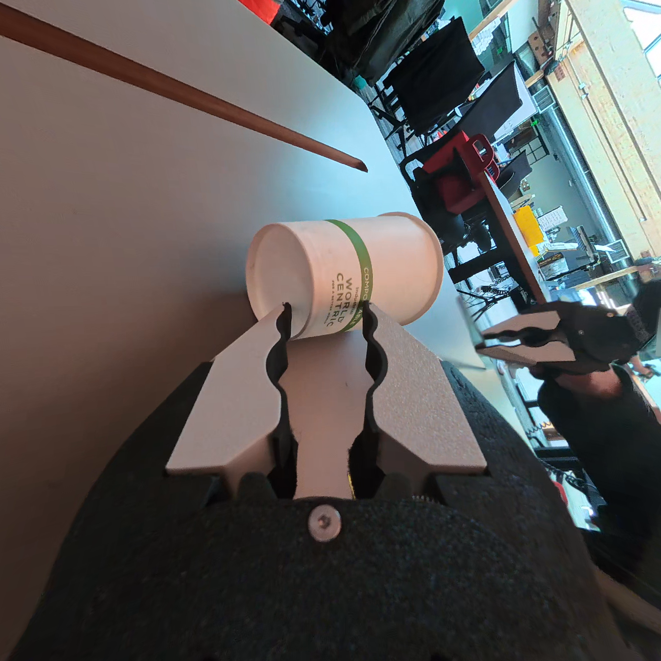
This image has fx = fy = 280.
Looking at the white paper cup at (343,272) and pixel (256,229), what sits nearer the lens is the white paper cup at (343,272).
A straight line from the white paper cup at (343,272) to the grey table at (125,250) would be 104 millimeters long.
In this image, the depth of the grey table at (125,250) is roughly 131 millimeters.
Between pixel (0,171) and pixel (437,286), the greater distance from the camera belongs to pixel (437,286).
